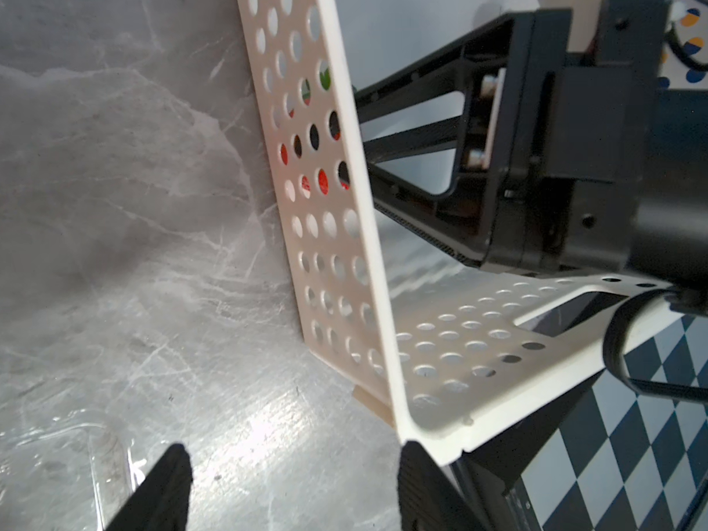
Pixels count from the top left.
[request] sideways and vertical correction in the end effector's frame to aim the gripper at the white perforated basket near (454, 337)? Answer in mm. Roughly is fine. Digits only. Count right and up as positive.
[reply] 71, -28
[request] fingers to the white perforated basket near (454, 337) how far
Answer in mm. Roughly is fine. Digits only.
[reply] 109
